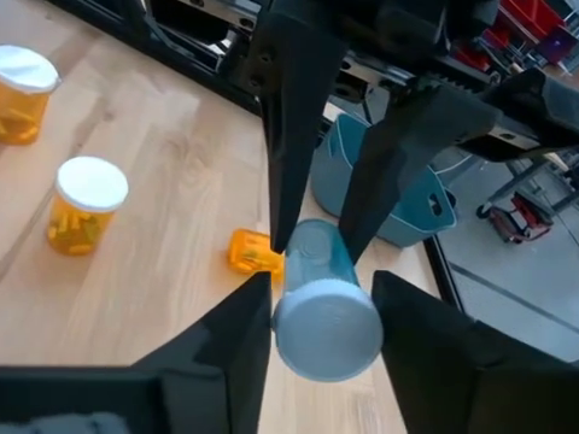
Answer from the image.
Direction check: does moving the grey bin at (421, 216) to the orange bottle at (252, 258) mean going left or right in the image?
Left
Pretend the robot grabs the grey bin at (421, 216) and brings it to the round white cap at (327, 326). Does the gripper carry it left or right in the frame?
Left
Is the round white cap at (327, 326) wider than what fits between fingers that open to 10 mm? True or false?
True
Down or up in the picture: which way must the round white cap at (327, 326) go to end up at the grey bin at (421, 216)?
Up
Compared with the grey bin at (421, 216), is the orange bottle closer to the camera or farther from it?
Closer
